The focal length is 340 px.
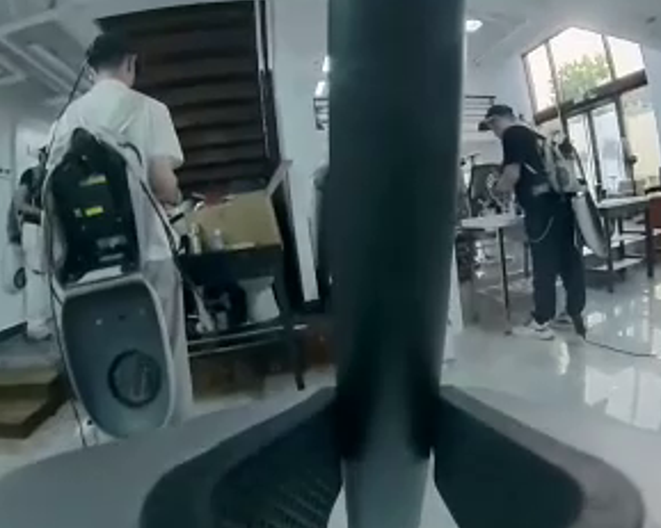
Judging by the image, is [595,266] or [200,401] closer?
[200,401]

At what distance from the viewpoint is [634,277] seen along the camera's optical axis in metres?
3.02

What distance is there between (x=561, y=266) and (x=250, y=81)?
12.186ft

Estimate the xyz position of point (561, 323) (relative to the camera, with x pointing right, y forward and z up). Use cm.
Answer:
(189.5, 250.6, -55.2)

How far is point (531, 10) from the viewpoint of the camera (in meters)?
2.83

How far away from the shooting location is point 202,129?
4.02 m

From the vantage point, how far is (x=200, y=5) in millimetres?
2745

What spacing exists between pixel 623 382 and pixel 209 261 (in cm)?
245.9

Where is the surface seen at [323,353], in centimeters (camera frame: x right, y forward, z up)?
(-6.3, 279.3, -71.7)

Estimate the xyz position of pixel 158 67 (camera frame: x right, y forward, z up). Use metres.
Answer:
(-1.864, 3.171, 1.976)

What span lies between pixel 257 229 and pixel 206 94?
6.858 feet

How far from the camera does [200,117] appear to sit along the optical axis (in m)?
3.80

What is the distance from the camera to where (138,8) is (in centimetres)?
238.7

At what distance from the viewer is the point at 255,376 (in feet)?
8.88

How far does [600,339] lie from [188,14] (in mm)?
4542

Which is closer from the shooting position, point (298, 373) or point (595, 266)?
point (298, 373)

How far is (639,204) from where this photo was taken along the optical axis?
111.23 inches

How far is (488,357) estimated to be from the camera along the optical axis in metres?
2.29

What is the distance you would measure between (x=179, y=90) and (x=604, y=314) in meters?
4.81

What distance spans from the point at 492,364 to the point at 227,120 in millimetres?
3784
